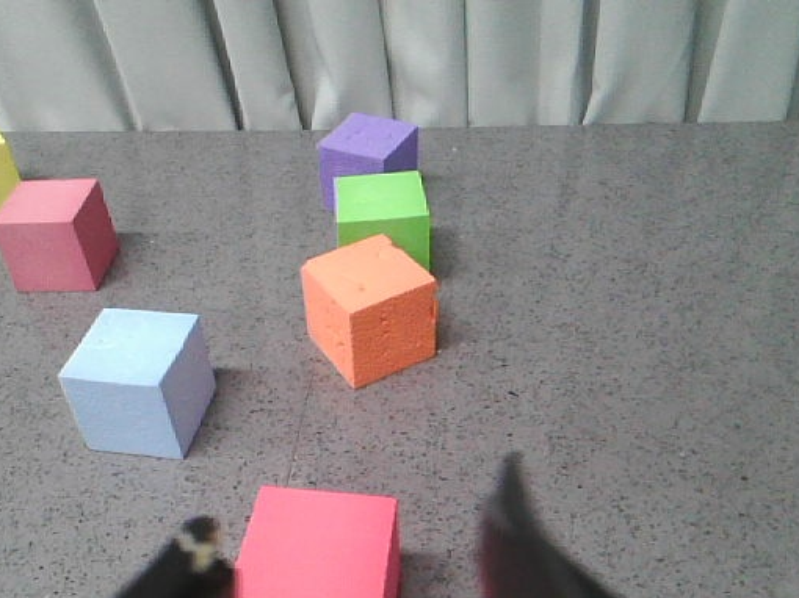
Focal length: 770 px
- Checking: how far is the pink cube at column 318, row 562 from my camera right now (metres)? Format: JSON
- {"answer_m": 0.314}
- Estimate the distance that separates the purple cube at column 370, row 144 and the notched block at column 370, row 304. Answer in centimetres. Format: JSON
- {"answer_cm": 19.8}
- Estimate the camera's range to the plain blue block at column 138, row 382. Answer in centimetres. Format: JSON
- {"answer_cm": 40.6}
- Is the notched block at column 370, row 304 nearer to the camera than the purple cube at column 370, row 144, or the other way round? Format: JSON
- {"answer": "notched block"}
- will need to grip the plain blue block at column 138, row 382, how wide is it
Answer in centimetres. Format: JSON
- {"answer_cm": 9.1}
